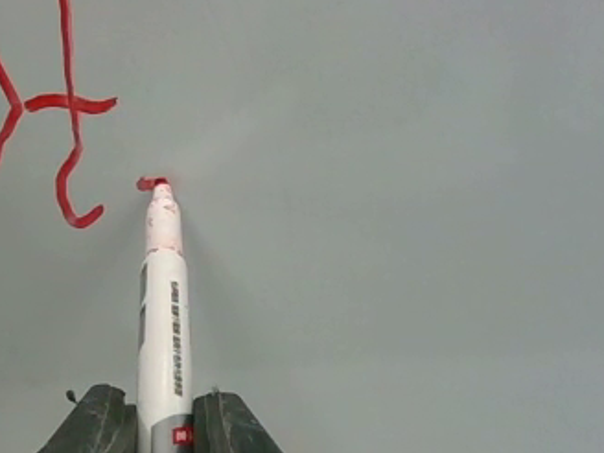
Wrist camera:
How far apart, point to point, are pixel (43, 127) and pixel (275, 378) (mm)? -> 93 mm
What's the length of the vector from pixel (433, 411) to pixel (474, 251) (mm)? -> 52 mm
Tell me which of pixel (433, 411) and pixel (367, 43) is more distant from the lens. -> pixel (433, 411)
how far away is pixel (474, 251) from the camera in this shot
Report lengths in mm. -> 198 mm
camera to pixel (275, 378) distance pls
Report lengths in mm. -> 225 mm
How far into the scene is pixel (137, 225), counting from the camera (mm)? -> 206 mm
Compute the depth of pixel (179, 172) in camera coordinates. Report lengths in mm. -> 197 mm
How far would I have to move to get from pixel (137, 225) to pixel (179, 172) in a straight line (mm)? -> 20 mm
